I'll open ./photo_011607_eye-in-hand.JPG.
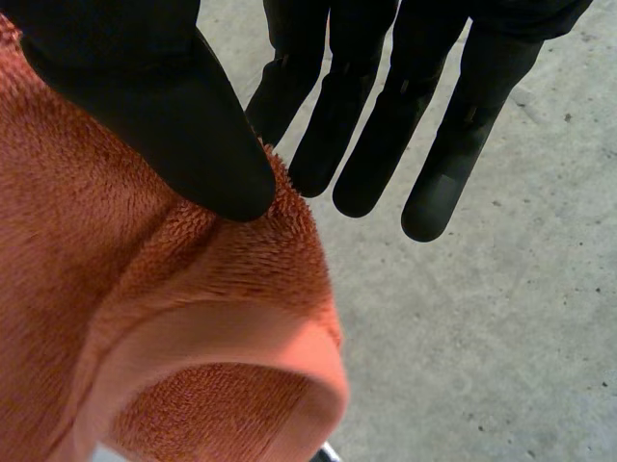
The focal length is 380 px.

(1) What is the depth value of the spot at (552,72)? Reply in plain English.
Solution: That's 517 millimetres.
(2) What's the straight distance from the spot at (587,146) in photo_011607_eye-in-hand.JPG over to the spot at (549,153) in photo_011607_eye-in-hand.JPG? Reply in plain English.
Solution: 45 millimetres
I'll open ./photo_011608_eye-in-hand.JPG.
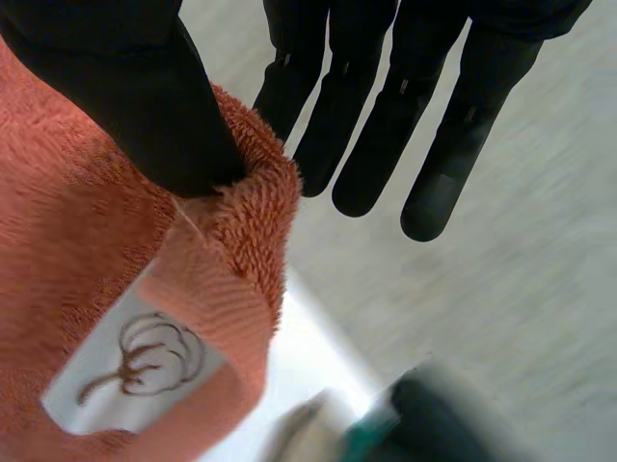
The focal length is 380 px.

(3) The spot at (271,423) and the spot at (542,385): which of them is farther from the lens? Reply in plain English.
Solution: The spot at (542,385) is more distant.
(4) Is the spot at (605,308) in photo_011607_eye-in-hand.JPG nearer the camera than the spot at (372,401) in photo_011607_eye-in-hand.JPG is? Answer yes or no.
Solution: yes
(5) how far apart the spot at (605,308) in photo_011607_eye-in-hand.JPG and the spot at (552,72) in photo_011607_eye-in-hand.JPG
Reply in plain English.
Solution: Best guess: 332 millimetres.
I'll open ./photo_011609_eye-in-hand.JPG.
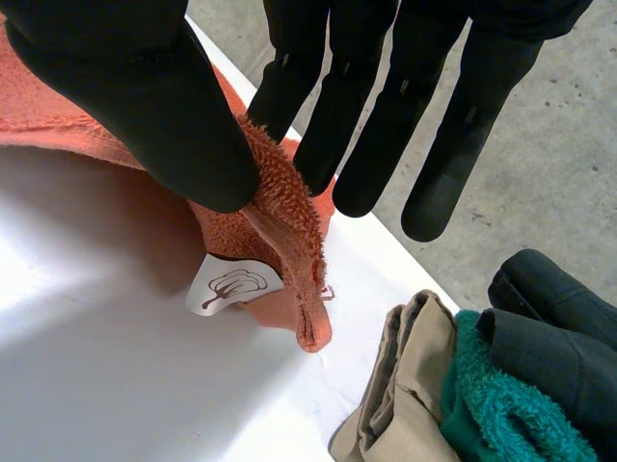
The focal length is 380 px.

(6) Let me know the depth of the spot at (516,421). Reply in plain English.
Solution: About 156 millimetres.
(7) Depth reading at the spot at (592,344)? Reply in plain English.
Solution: Close to 181 millimetres.
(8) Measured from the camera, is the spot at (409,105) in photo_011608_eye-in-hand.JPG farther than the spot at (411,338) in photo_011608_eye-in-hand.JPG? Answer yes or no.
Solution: no
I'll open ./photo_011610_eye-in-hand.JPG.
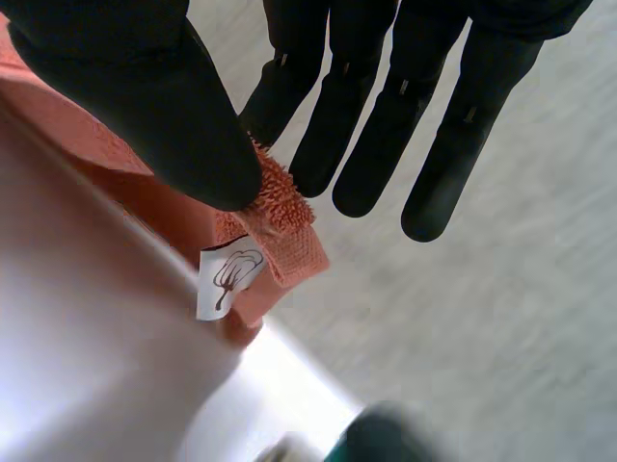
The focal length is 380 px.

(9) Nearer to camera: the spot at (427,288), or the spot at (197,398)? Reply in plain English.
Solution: the spot at (197,398)
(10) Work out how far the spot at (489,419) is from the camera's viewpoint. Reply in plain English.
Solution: It's 511 millimetres away.
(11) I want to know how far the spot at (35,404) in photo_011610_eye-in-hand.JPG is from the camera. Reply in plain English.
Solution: That's 234 millimetres.
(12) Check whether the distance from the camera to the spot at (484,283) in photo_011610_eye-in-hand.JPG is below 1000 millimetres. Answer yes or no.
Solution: yes
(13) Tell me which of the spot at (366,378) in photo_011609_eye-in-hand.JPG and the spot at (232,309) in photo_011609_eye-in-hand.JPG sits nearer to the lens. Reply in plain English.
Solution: That would be the spot at (232,309) in photo_011609_eye-in-hand.JPG.
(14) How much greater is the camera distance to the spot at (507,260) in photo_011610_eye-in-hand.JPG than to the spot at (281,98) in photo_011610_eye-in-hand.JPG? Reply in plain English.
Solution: 352 millimetres, approximately.
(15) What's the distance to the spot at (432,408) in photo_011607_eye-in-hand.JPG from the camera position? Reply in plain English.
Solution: 588 millimetres from the camera.
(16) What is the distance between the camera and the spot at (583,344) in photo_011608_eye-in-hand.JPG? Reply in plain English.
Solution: Approximately 458 millimetres.
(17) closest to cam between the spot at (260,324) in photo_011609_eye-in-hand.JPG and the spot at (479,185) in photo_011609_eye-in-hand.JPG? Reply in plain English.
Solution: Closer: the spot at (260,324) in photo_011609_eye-in-hand.JPG
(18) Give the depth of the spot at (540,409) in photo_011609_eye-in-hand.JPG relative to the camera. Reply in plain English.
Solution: 151 millimetres from the camera.
